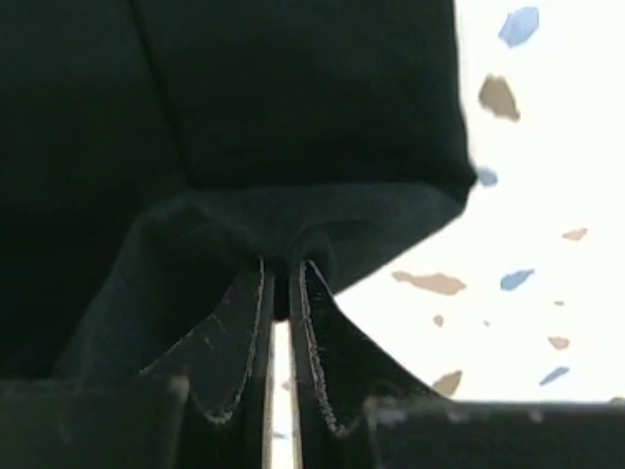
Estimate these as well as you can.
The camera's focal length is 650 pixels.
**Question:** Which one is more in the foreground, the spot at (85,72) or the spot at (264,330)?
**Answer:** the spot at (264,330)

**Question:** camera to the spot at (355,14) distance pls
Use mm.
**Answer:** about 206 mm

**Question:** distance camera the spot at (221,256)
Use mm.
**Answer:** about 213 mm

